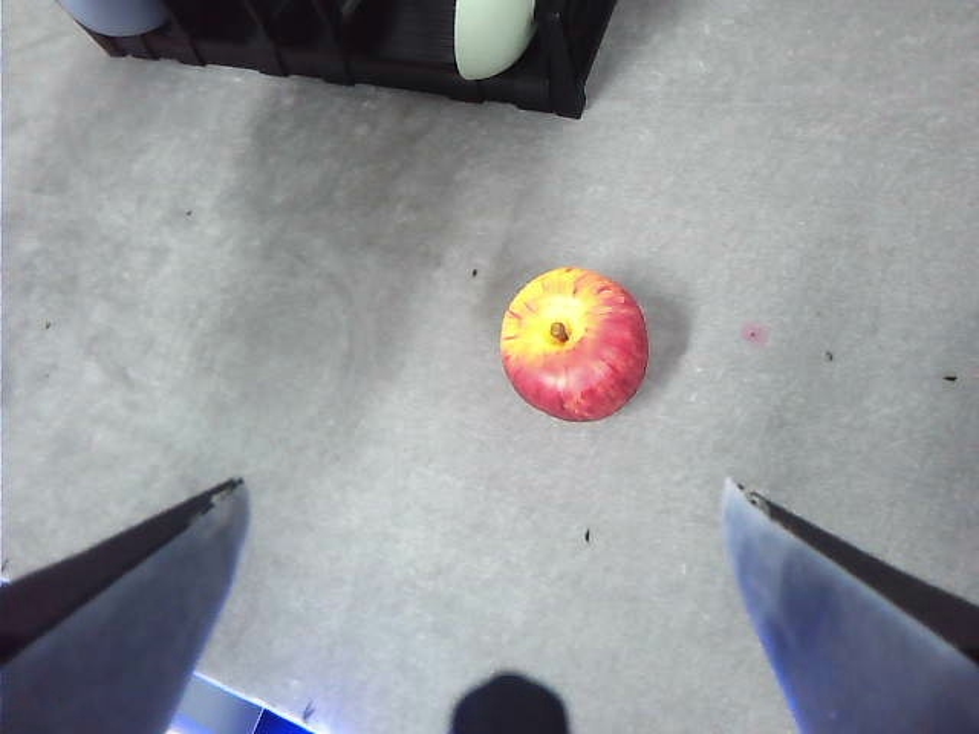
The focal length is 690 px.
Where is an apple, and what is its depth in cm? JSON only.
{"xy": [575, 341], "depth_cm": 31.3}
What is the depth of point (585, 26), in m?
0.412
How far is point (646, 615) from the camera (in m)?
0.084
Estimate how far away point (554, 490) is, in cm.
35.2
